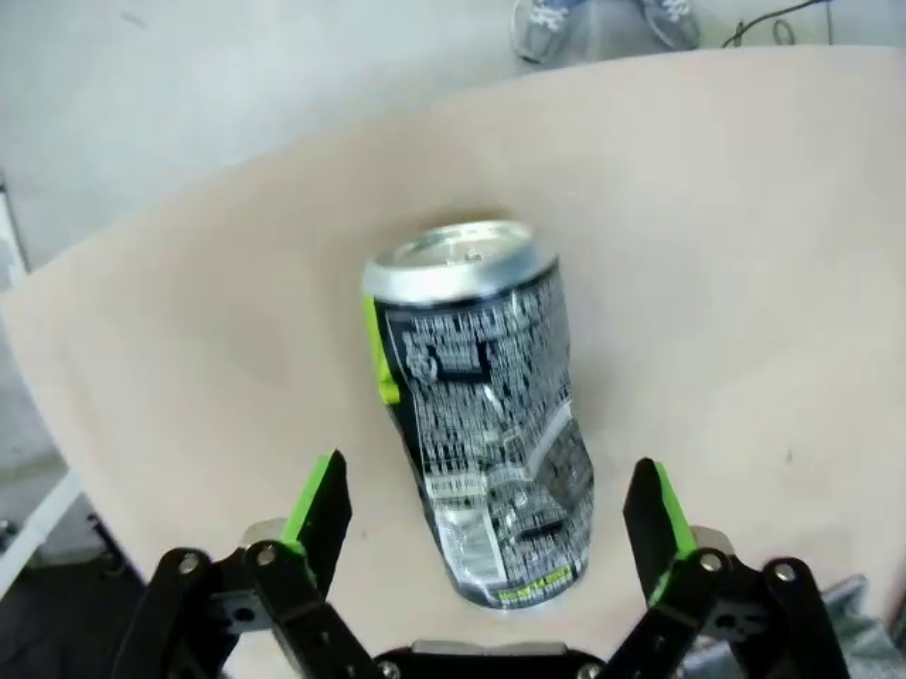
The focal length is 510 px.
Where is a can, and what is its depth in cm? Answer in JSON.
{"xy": [482, 440], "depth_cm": 12.8}
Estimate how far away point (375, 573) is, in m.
0.212
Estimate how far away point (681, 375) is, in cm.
17.8
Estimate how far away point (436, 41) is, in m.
0.885
